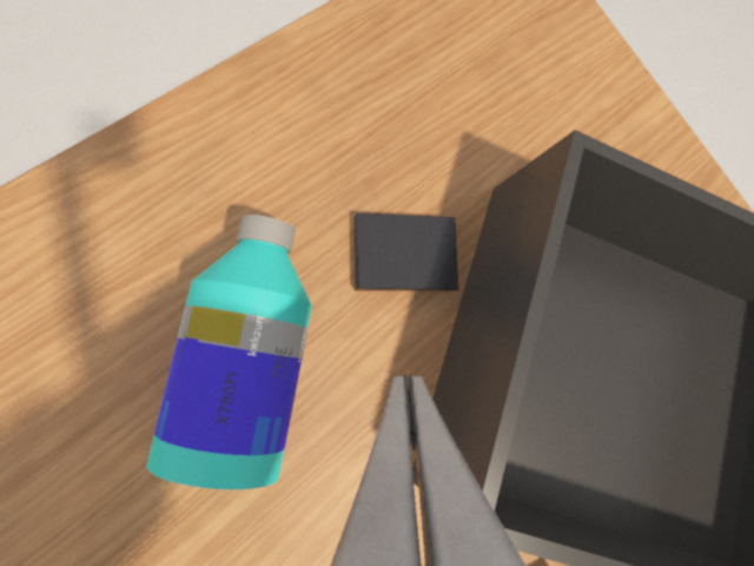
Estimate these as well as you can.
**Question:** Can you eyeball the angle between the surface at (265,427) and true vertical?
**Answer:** about 52 deg

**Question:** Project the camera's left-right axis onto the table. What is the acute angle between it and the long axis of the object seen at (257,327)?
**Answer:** about 80 deg

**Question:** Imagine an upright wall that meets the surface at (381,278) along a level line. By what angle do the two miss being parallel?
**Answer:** about 90 deg

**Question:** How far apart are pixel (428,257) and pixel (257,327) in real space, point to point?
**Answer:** about 0.13m

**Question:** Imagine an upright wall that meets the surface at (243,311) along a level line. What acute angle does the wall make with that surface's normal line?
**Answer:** about 2 deg

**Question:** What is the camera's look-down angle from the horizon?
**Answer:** about 75 deg

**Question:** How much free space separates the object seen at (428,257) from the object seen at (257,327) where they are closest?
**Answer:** about 0.04m

